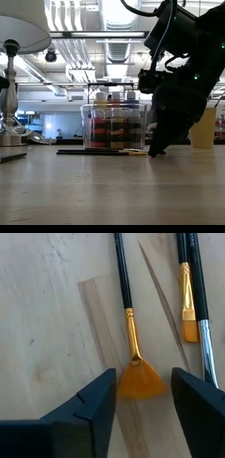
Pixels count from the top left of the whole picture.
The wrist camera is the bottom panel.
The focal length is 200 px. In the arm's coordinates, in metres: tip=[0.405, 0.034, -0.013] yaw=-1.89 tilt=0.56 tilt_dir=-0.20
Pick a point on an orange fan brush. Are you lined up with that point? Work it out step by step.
Orange fan brush: at (131, 345)
Where the gripper would land: (148, 378)
Offset right in the image ≈ -0.010 m
Offset up in the image ≈ 0.017 m
Image right, in the arm's axes = (cos(yaw), sin(yaw)) = (cos(-1.89), sin(-1.89)) = (-0.314, -0.949)
Image up, in the arm's axes = (-sin(yaw), cos(yaw)) = (0.949, -0.314)
Move = offset right * image right + offset up * image up = -0.010 * (-0.314, -0.949) + 0.017 * (0.949, -0.314) = (0.019, 0.004) m
Target = tip + move = (0.405, 0.034) + (0.019, 0.004) = (0.424, 0.038) m
Length of the move = sqrt(0.019^2 + 0.004^2) = 0.019 m
Lined up (within 0.02 m)? 0.019 < 0.02, so yes
